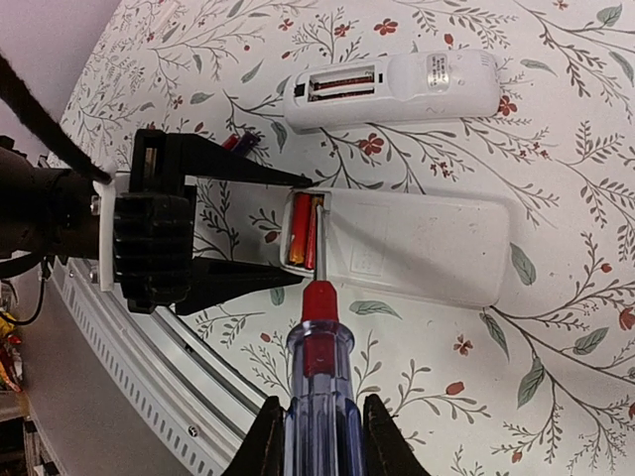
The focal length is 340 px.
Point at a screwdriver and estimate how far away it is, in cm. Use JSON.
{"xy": [322, 423], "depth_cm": 7.5}
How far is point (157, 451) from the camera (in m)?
0.264
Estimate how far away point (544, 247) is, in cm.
15.6
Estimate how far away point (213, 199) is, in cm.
26.0
